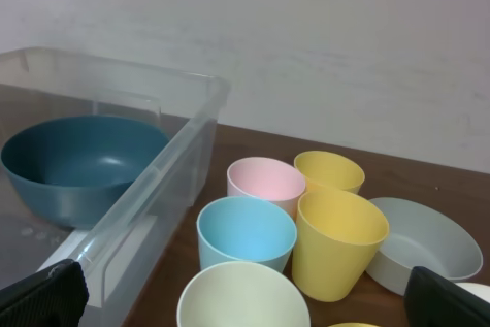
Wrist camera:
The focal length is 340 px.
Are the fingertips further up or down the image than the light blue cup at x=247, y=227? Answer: down
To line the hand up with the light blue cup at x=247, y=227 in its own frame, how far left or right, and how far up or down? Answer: right 5 millimetres, down 99 millimetres
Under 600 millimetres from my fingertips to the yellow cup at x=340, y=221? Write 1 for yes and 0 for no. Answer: 1
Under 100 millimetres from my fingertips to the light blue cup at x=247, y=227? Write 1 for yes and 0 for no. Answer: 0
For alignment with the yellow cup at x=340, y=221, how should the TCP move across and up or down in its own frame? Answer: right 95 millimetres, down 108 millimetres
